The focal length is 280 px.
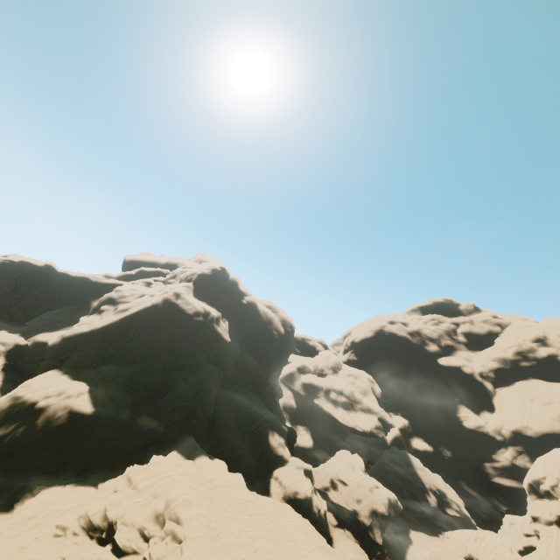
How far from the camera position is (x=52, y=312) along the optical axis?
46.6m

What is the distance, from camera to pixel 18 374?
1439 inches

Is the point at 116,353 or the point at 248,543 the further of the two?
the point at 116,353

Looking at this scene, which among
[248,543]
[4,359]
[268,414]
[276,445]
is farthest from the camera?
[268,414]

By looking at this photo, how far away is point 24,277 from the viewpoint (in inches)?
2009

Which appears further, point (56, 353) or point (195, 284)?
point (195, 284)

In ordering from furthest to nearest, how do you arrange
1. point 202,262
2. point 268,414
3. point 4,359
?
point 202,262 > point 268,414 > point 4,359

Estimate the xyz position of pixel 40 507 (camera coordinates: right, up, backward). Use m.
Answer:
(-19.34, -18.42, -22.62)

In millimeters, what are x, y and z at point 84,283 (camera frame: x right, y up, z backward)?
(-36275, -568, -51938)

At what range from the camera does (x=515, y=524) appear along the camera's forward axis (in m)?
52.9

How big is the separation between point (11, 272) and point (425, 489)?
97.8 metres

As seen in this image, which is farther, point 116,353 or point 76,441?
point 116,353

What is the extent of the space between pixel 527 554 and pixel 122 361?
70.5m

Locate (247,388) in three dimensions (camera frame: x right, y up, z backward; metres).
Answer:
(-6.68, -22.16, -56.97)

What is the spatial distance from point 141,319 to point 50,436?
18909 mm

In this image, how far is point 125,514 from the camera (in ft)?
70.9

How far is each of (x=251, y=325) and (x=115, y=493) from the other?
144 ft

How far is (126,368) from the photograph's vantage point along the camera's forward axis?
39844 millimetres

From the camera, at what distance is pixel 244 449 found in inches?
1688

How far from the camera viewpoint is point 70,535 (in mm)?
20469

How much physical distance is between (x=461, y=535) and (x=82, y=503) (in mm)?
59055

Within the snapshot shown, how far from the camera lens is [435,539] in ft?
178

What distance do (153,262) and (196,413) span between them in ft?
141
